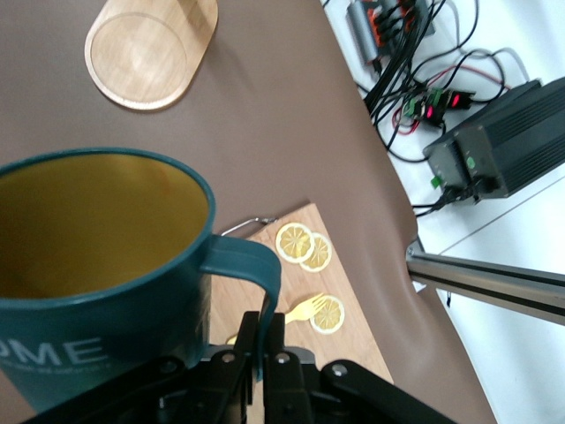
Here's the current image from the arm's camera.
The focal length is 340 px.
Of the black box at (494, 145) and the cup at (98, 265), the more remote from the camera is the black box.
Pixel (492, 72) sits sixty-five centimetres from the camera.
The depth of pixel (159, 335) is eleven centimetres.
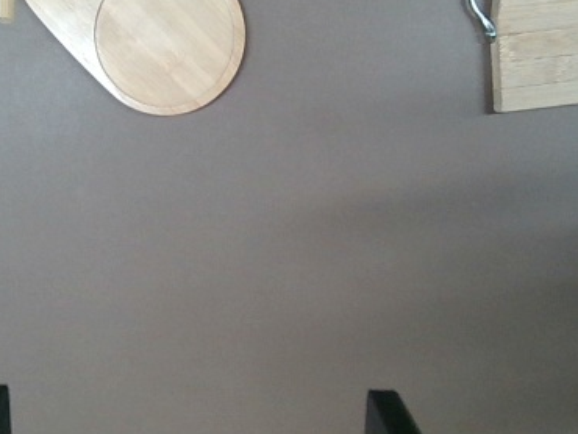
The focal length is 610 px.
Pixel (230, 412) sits fifty-nine centimetres from the camera.
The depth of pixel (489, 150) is fifty-six centimetres.
